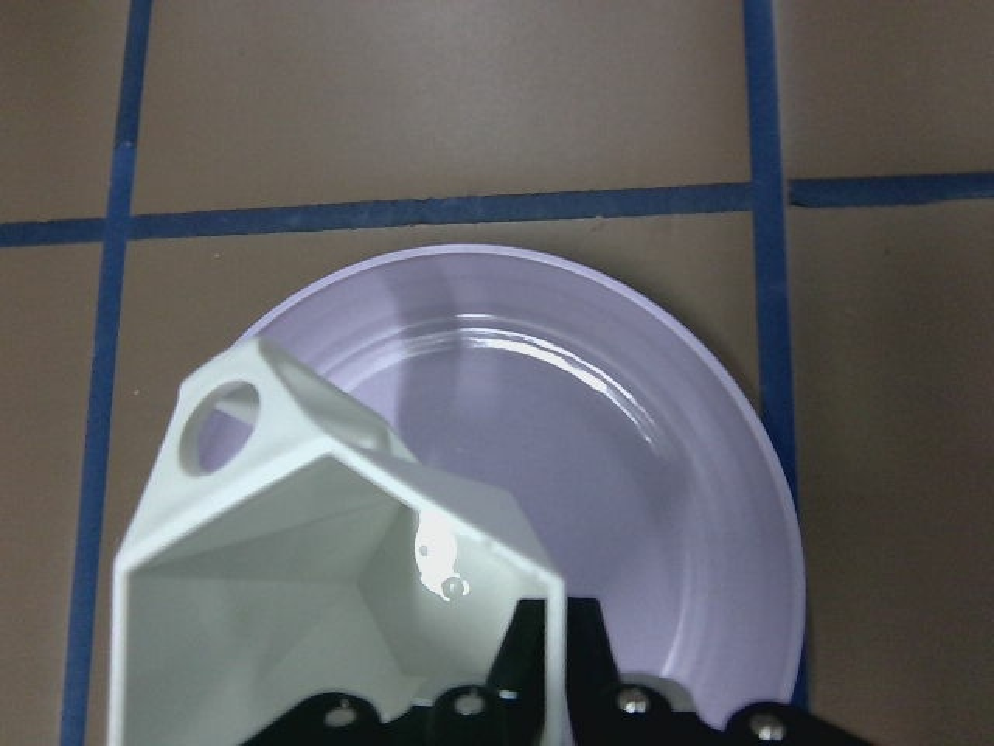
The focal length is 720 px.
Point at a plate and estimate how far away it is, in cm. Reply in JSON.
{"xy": [525, 373], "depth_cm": 23.5}
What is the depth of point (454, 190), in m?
0.26
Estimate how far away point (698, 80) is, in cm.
24.7
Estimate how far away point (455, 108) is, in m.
0.26
